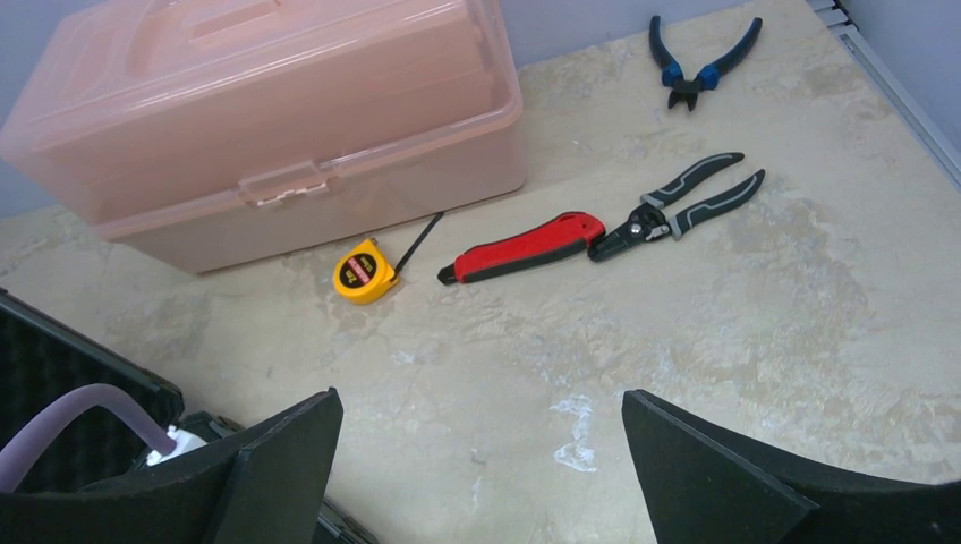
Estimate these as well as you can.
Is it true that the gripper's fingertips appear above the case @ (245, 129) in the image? No.
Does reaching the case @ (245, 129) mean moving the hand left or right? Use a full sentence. To bring the tool in line with the case @ (245, 129), nudge it left.
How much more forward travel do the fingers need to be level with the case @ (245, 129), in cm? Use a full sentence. Measured along the approach axis, the fingertips are short of the case @ (245, 129) by 28.8 centimetres.
